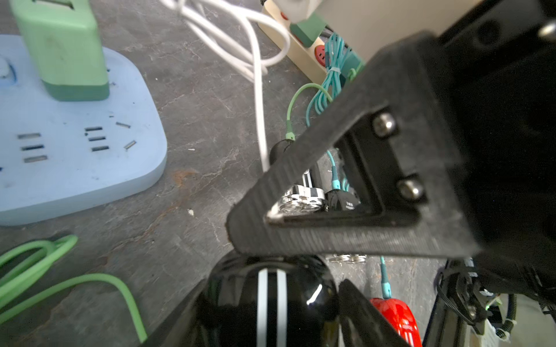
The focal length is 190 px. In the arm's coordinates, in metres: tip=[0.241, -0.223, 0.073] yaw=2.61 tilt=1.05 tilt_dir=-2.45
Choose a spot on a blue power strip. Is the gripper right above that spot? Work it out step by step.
Blue power strip: at (89, 167)
Going straight down, the gripper lands at: (276, 285)
Error right in the image: about -0.096 m
Error up in the image: about 0.054 m
Image right, in the arm's axes = (cos(yaw), sin(yaw)) = (cos(2.61), sin(2.61)) = (-0.862, 0.507)
Image up, in the arm's axes = (-sin(yaw), cos(yaw)) = (-0.507, -0.862)
Move = error right * image right + error up * image up = -0.096 * (-0.862, 0.507) + 0.054 * (-0.507, -0.862) = (0.055, -0.095) m
Goal = tip + move = (0.241, -0.223) + (0.055, -0.095) = (0.296, -0.318) m
Distance to move = sqrt(0.055^2 + (-0.095)^2) = 0.110 m
Lined up (within 0.02 m)? 0.110 >= 0.02, so no
